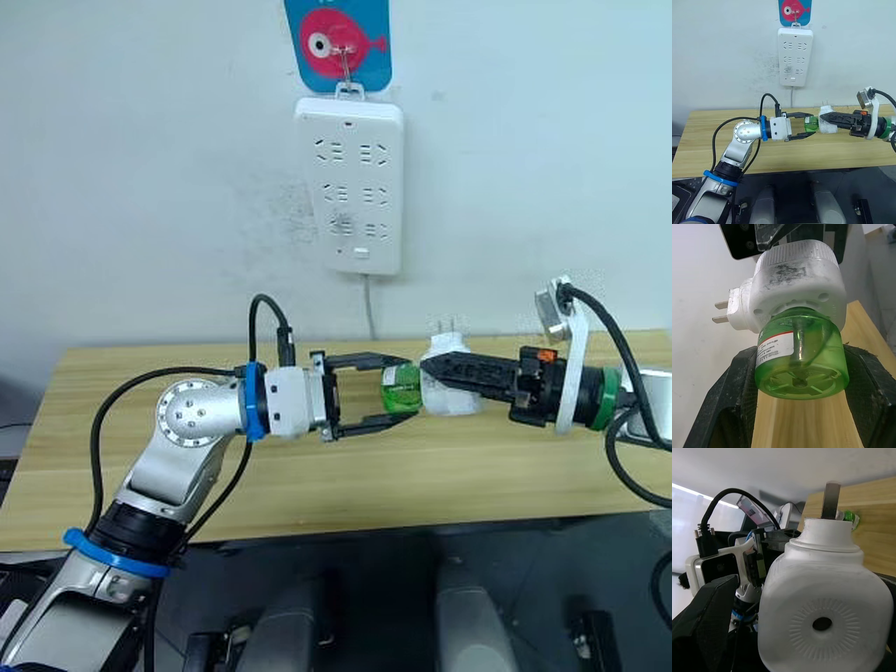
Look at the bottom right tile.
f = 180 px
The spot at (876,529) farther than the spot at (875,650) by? 30.6 cm
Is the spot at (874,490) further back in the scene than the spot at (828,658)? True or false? true
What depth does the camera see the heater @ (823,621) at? 8.0 cm
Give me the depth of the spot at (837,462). 45.1 cm
